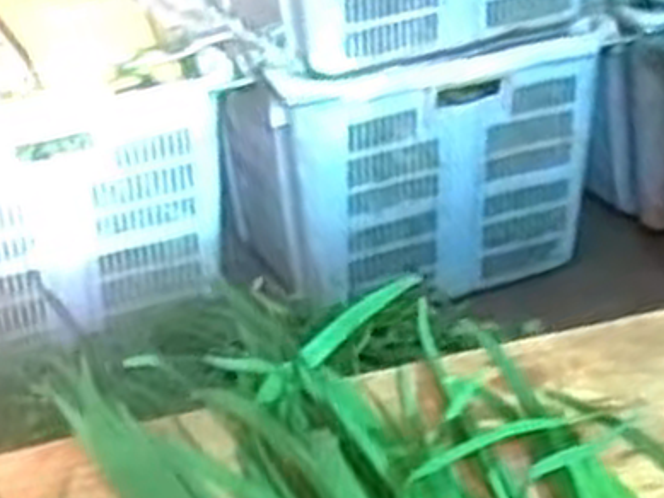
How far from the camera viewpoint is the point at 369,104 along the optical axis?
1674 millimetres

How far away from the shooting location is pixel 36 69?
5.586 ft

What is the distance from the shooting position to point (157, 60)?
1.681 metres

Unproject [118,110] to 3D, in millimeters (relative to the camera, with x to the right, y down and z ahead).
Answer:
(-264, -173, 1672)

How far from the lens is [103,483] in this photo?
55.1 cm

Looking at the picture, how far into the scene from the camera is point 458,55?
1.714 meters

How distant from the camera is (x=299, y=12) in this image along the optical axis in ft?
5.377

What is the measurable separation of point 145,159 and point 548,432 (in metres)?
1.194

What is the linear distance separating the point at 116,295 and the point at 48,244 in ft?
0.365

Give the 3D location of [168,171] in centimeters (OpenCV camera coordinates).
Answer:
(-20.7, -9.9, 171.1)

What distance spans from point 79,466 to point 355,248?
122.6cm

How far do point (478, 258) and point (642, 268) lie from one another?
1.009 feet

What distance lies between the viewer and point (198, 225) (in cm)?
174.4

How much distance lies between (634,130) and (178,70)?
2.334 feet

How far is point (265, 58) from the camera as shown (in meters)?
1.682

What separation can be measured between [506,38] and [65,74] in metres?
0.565

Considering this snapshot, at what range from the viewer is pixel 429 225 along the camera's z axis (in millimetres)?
1806

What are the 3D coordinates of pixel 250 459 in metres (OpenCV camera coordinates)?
(-0.033, 0.085, 0.557)
